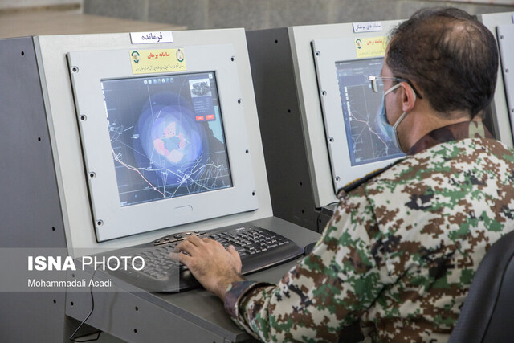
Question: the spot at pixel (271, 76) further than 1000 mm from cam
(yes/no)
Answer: yes

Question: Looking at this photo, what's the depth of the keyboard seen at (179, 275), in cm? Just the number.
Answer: 204.3

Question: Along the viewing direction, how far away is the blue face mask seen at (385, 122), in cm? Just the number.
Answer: 208.3

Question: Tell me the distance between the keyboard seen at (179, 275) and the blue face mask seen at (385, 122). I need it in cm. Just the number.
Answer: 53.4

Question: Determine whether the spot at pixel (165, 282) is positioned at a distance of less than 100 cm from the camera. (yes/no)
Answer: no

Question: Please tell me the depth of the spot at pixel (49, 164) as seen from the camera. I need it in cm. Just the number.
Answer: 221.5

